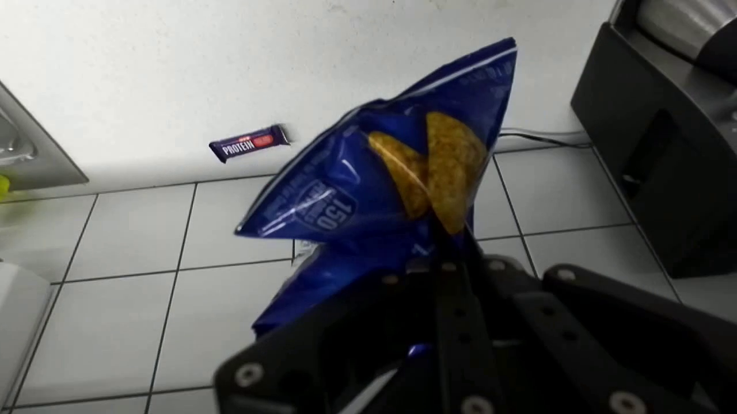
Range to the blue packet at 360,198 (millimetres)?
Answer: 144 millimetres
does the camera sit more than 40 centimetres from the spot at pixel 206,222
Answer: yes
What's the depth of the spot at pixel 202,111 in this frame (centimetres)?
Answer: 71.7 centimetres
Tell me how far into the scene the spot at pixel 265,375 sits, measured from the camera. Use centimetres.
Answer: 8.5 centimetres
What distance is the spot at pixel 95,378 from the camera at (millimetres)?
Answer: 627 millimetres
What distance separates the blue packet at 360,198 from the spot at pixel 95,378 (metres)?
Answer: 0.686 metres
